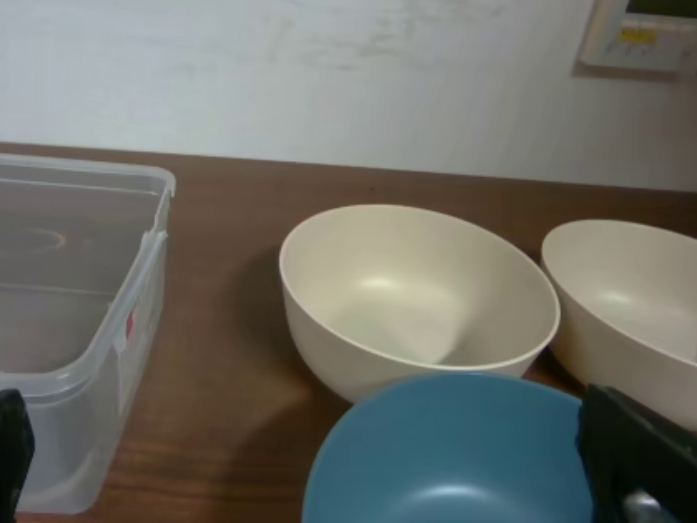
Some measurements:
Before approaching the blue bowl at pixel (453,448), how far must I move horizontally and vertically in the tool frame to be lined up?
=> Move 7.9 centimeters to the right and 14.0 centimeters down.
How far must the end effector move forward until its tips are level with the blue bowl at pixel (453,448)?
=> Around 12.3 centimeters forward.
